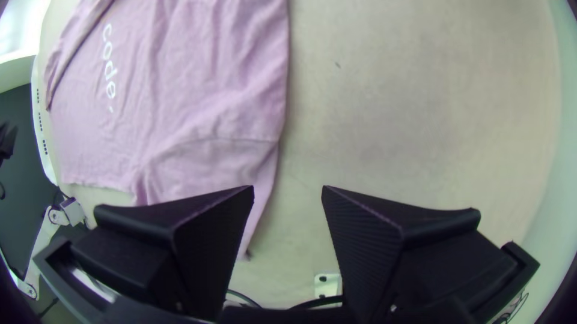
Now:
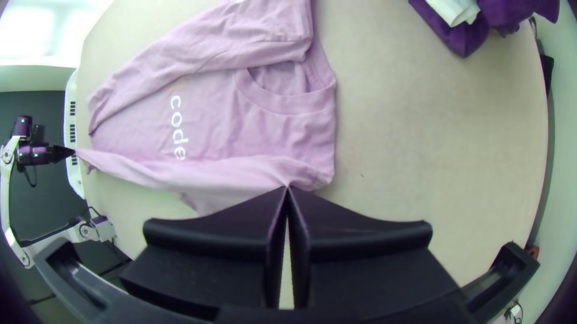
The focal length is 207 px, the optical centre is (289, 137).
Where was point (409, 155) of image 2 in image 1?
[406, 35]
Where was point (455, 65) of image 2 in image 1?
out of view
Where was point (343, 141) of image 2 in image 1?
[301, 15]
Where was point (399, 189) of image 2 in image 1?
[399, 86]
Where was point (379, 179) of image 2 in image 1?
[365, 70]
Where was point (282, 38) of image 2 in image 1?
out of view
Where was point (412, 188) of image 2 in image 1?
[417, 86]
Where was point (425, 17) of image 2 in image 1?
out of view
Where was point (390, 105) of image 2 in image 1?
out of view
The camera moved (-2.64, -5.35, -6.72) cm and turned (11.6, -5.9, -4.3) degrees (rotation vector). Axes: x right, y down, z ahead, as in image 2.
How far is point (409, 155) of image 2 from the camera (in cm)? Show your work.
Same point in image 1: (406, 35)
Lens distortion: too large to triangulate
Estimated depth ≈ 17.0 cm
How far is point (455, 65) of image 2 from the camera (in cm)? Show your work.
Same point in image 1: out of view, so can't triangulate
Estimated depth ≈ 14.6 cm
